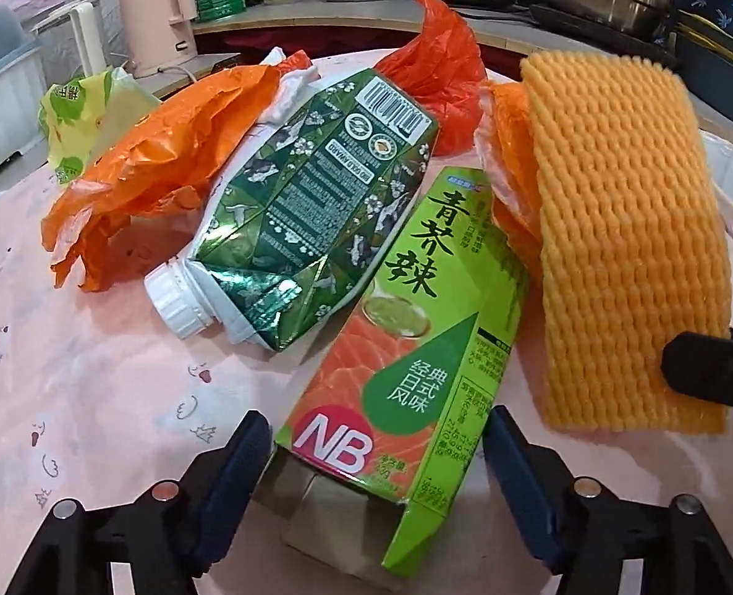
**Question:** How far back from the lens is pixel (143, 48)?
**Answer:** 529 mm

**Question:** Range to pixel (492, 458)?
**Answer:** 101 mm

**Question:** What depth would a depth sensor at the camera report for pixel (445, 401)?
**Answer:** 102 mm

**Question:** Can you tell how far pixel (374, 86) is from the camera?
**Answer:** 147 mm

**Question:** Figure out whether pixel (565, 139) or pixel (539, 592) is nearer the camera.
**Answer:** pixel (539, 592)

**Question:** Measure the straight-line distance from pixel (394, 265) to pixel (539, 592).
**Answer:** 118 mm

**Question:** How far back from the lens is pixel (394, 265)?
**Answer:** 127 mm

